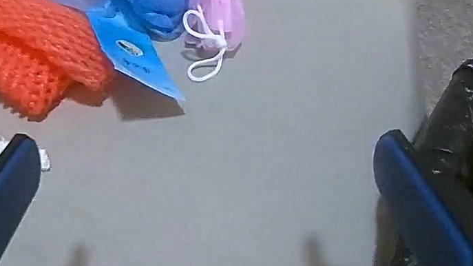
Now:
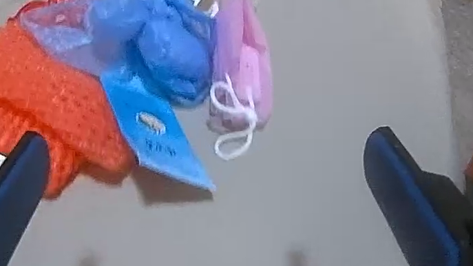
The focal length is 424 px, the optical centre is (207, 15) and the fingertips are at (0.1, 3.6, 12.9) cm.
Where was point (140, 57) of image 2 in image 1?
out of view
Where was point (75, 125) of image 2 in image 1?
[62, 47]
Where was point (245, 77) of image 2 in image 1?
[217, 12]
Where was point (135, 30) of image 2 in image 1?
out of view
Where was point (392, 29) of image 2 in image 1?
out of view
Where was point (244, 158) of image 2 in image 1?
[215, 82]
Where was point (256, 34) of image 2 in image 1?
out of view
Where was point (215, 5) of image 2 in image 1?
out of view
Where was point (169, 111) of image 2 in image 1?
[148, 43]
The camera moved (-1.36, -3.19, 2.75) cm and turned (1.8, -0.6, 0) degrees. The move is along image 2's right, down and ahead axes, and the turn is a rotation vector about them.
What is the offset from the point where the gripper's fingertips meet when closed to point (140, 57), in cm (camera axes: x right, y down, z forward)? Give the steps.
In image 1: out of view, so can't triangulate
Depth by eye ≈ 26.1 cm
Right of the camera = (x - centre x) · depth / focal length = (140 - 207) · 26.1 / 424 = -4.1 cm
Down from the camera = (y - centre y) · depth / focal length = (57 - 15) · 26.1 / 424 = 2.6 cm
Offset = (right, down, depth) - fingertips = (-4.1, 2.6, 26.1) - (0.1, 3.6, 12.9) = (-4.2, -1.0, 13.2) cm
Would closing now pinch that exact spot? no
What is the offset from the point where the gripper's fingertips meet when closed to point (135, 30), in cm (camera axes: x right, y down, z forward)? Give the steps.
In image 1: out of view, so can't triangulate
Depth by eye ≈ 25.1 cm
Right of the camera = (x - centre x) · depth / focal length = (135 - 207) · 25.1 / 424 = -4.3 cm
Down from the camera = (y - centre y) · depth / focal length = (30 - 15) · 25.1 / 424 = 0.9 cm
Offset = (right, down, depth) - fingertips = (-4.3, 0.9, 25.1) - (0.1, 3.6, 12.9) = (-4.4, -2.7, 12.2) cm
Would closing now pinch that exact spot? no
